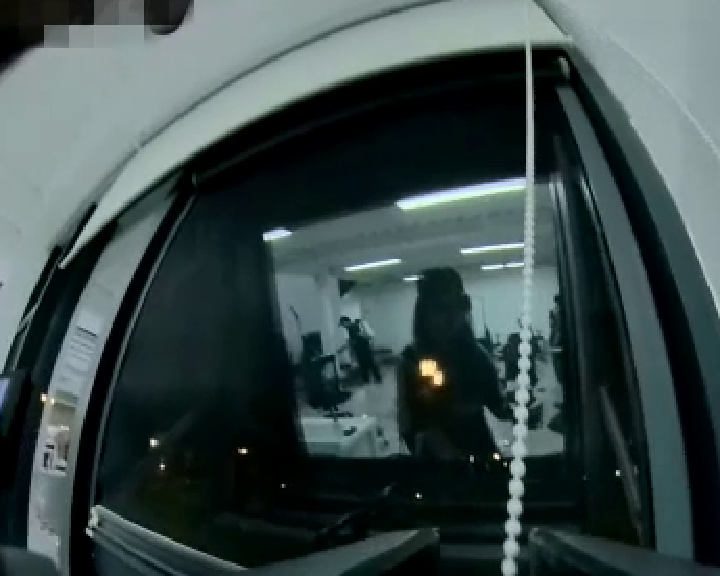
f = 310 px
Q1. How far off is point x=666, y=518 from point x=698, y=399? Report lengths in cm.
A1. About 9.0 cm, straight-line.

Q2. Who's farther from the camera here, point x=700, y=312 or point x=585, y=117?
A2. That would be point x=585, y=117.

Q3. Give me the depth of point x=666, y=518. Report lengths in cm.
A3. 10.1 cm or so.

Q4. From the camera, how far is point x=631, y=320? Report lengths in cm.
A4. Estimated at 19.3 cm.

